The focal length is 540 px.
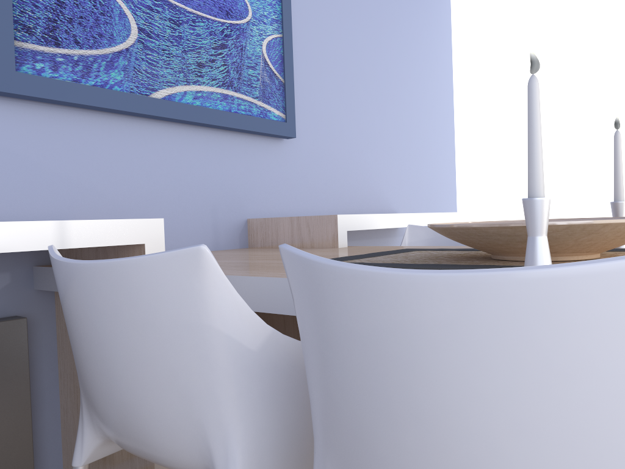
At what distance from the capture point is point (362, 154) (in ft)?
9.76

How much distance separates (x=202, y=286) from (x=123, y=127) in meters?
1.23

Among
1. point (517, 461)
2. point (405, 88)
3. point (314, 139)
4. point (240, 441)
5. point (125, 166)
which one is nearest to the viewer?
point (517, 461)

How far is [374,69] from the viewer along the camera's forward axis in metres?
3.09

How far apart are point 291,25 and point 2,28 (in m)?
1.26

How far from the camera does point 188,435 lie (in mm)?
817

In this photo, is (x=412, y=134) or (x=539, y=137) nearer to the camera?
(x=539, y=137)

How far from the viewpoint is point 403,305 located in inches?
19.5

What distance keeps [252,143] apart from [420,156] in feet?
5.12

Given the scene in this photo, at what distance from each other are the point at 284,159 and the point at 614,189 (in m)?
1.40

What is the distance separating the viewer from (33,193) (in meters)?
1.57

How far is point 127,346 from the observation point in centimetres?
81

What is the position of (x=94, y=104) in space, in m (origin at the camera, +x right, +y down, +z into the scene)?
(-0.66, -0.40, 1.65)

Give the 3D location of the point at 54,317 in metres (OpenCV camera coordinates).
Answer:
(-0.77, 0.25, 1.61)

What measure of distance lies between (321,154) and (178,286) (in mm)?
1986

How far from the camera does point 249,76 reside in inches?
86.1

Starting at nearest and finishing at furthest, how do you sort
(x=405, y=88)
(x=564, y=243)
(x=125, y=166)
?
(x=564, y=243)
(x=125, y=166)
(x=405, y=88)

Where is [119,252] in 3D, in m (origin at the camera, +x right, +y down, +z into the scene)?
(-0.50, 0.05, 1.40)

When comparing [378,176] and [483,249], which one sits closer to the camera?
[483,249]

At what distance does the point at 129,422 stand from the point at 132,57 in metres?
1.28

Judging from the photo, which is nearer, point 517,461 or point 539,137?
point 517,461

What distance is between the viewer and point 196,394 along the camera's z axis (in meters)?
0.79

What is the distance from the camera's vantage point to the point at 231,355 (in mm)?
787
